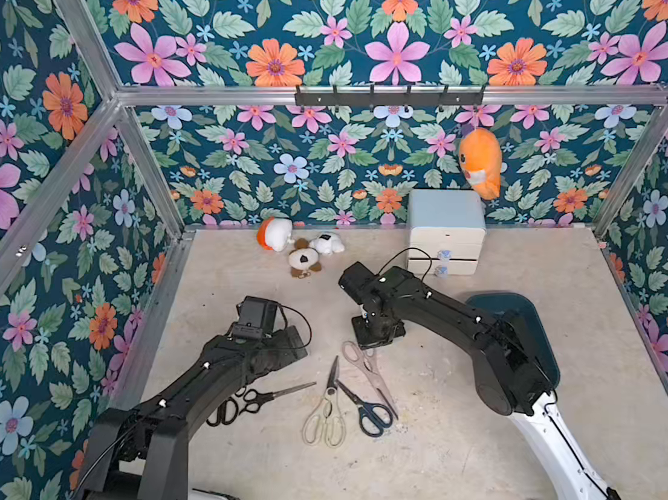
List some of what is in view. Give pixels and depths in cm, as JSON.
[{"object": "cream kitchen scissors", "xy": [327, 425], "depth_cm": 87.8}, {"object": "white brown plush dog", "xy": [303, 259], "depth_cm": 111.3}]
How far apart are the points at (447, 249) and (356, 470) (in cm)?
52.0
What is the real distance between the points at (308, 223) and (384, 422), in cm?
61.1
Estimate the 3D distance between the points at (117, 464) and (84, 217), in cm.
59.8
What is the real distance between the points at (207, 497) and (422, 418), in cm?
44.0
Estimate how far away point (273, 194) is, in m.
1.18
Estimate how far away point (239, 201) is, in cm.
120.2
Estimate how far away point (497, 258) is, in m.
1.17
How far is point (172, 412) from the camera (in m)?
0.48
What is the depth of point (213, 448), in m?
0.87
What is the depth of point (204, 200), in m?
1.20
